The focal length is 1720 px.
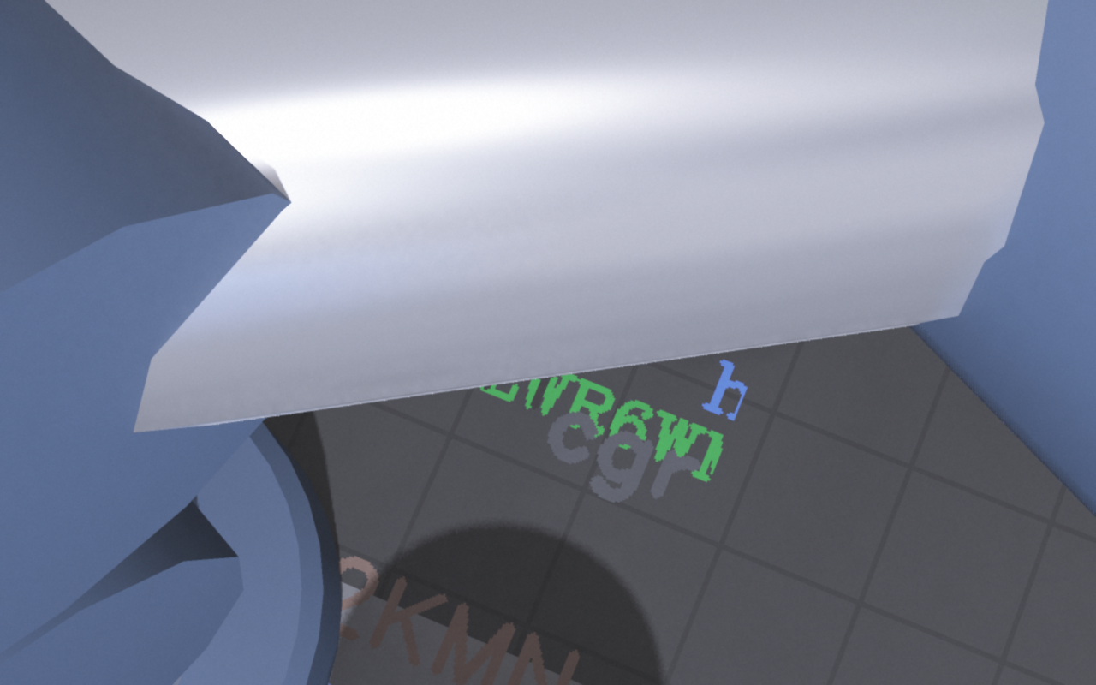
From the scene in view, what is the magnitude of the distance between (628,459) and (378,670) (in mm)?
76

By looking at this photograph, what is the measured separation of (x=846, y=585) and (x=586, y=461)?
6.7 centimetres

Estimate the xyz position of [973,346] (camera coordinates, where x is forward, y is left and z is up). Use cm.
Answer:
(20.6, -5.1, 0.0)

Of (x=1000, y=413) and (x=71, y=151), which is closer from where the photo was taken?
(x=71, y=151)

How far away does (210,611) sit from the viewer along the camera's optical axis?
10.53 inches

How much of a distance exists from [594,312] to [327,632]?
8.44 inches

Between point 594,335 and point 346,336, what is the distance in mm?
28

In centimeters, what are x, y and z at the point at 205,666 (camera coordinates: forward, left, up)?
(36.4, 7.2, -6.9)

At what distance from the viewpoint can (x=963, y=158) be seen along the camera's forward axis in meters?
0.18

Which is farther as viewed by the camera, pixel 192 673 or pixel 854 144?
pixel 192 673

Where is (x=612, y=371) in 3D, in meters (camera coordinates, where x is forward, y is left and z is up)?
(0.413, -0.016, -0.007)

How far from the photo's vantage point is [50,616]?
0.695ft

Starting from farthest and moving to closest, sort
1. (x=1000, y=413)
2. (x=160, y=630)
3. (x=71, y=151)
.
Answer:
(x=160, y=630) → (x=1000, y=413) → (x=71, y=151)

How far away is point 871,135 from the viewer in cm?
17.8

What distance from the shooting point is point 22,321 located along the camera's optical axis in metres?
0.14

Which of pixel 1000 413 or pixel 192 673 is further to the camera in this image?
pixel 192 673

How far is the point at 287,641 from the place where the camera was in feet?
1.20

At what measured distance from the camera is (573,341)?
18.7 cm

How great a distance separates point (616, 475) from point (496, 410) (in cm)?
3.3

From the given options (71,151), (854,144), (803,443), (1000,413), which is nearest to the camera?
(71,151)

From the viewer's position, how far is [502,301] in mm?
177

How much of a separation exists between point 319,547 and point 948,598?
0.475ft

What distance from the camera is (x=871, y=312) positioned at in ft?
0.65
